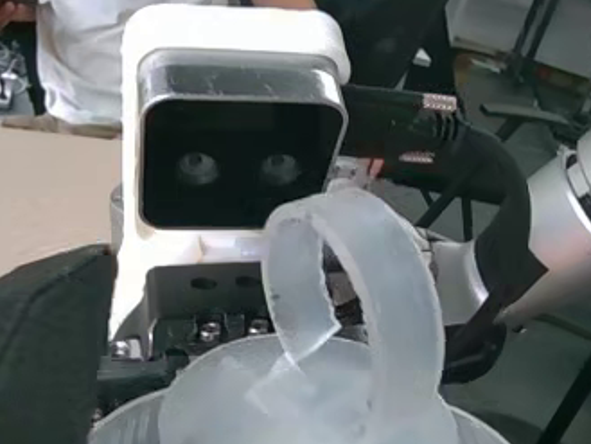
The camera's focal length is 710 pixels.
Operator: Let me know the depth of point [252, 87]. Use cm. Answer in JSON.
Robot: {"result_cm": 14.3}
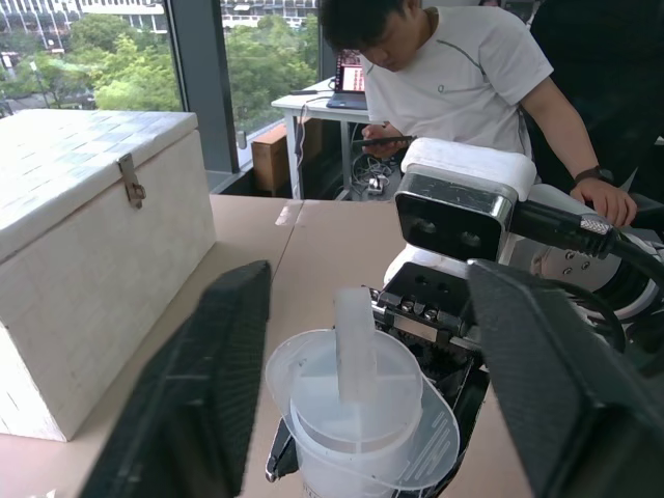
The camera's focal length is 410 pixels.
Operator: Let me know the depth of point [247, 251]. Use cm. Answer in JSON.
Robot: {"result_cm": 57.5}
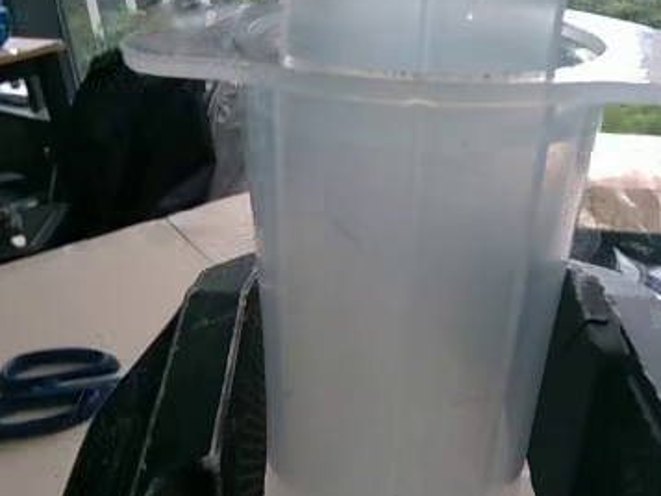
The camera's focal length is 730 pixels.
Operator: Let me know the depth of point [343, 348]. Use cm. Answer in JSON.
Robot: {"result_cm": 7.7}
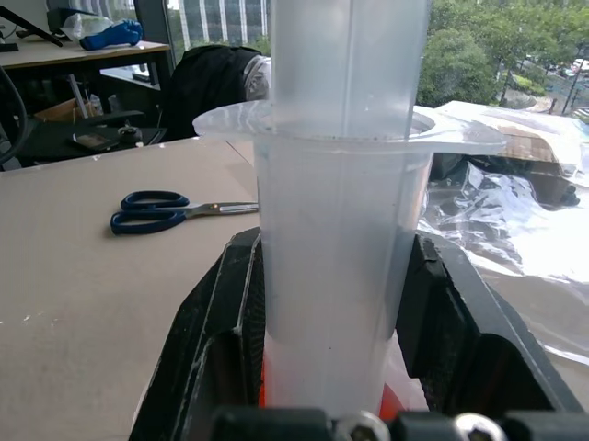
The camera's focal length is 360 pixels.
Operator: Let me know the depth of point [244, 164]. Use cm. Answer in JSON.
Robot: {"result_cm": 46.0}
